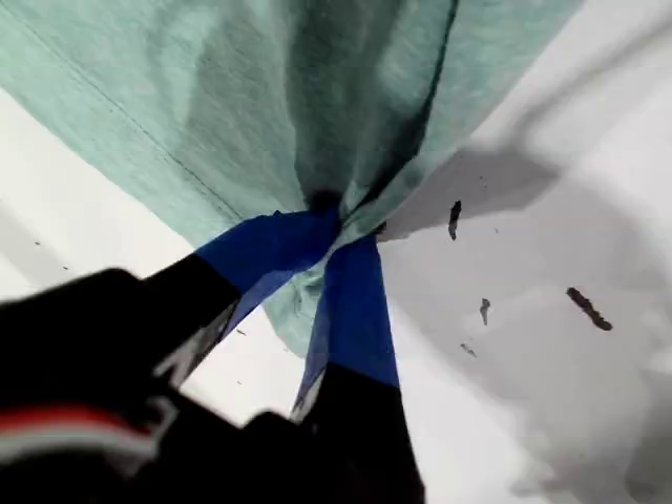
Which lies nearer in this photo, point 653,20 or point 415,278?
point 653,20

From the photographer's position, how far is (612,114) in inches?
3.99

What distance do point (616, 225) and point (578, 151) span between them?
0.067 feet

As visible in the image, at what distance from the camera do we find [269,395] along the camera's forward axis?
0.224 metres

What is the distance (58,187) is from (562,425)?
193mm

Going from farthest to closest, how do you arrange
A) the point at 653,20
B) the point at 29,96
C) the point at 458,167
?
the point at 29,96
the point at 458,167
the point at 653,20

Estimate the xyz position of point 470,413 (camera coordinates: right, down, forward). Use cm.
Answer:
(4.7, 5.5, 17.7)

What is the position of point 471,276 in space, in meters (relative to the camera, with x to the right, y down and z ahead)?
(0.038, 0.007, 0.140)

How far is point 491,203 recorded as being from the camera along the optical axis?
0.407ft

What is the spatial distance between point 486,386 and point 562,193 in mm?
76

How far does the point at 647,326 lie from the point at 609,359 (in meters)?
0.016

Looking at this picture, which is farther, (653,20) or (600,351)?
(600,351)

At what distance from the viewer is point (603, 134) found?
104mm

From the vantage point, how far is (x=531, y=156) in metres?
0.113

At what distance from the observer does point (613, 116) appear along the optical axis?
10.1 cm

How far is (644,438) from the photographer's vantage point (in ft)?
0.502

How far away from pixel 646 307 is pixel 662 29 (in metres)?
0.066

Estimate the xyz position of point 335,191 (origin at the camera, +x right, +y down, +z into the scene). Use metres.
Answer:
(0.001, -0.016, 0.138)

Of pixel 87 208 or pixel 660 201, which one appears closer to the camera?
pixel 660 201

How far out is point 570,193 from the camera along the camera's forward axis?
11.5 centimetres

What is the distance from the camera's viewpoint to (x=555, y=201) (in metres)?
0.117

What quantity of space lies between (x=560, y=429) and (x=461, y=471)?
0.052m

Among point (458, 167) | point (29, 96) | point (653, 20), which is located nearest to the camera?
point (653, 20)
